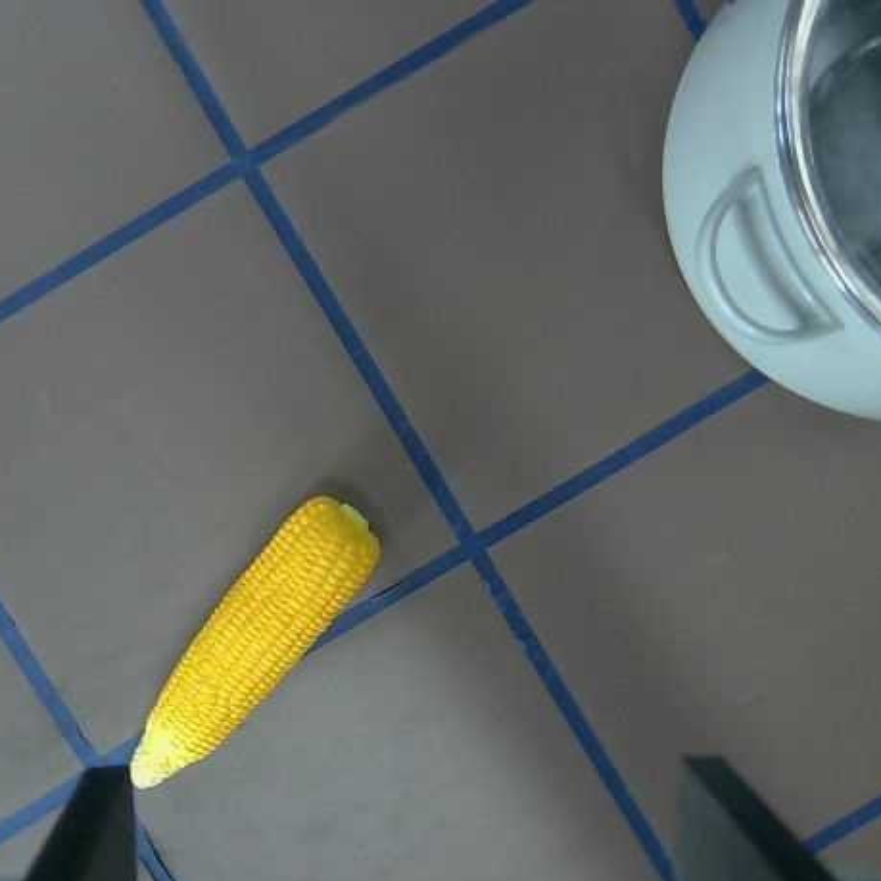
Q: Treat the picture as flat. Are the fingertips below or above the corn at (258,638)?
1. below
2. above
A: 1.
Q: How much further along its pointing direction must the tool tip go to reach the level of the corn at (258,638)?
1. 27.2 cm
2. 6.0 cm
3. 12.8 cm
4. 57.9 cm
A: 1.
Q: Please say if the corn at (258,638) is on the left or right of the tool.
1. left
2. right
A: 1.
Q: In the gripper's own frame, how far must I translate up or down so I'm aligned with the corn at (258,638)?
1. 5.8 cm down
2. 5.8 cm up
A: 1.
